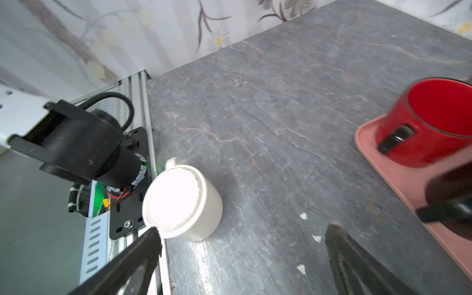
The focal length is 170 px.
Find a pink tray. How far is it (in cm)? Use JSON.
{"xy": [407, 180], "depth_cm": 23.9}
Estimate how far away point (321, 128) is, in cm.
30.7
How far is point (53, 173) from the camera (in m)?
0.183
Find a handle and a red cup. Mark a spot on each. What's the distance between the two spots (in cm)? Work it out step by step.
Handle: at (405, 131), depth ≈ 19.4 cm
Red cup: at (425, 129), depth ≈ 18.9 cm
Offset in the image plane ≈ 1.8 cm
Depth offset = 19.4 - 18.9 = 0.5 cm
Total distance = √(offset in the image plane² + depth offset²) = √(1.8² + 0.5²) = 1.9 cm
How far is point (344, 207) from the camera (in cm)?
23.8
